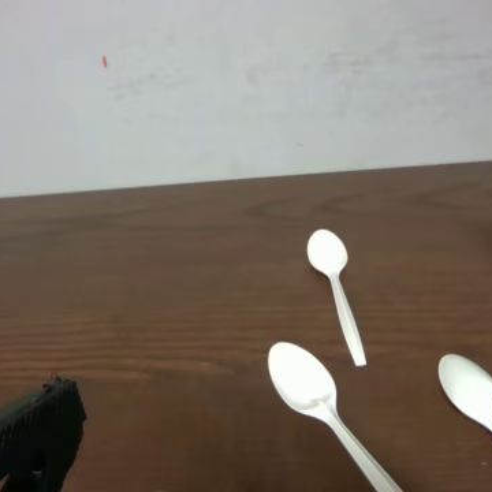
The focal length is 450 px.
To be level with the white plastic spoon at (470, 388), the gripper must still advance 14.7 cm.
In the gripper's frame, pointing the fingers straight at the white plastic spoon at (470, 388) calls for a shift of 12.2 cm to the right and 13.7 cm down.
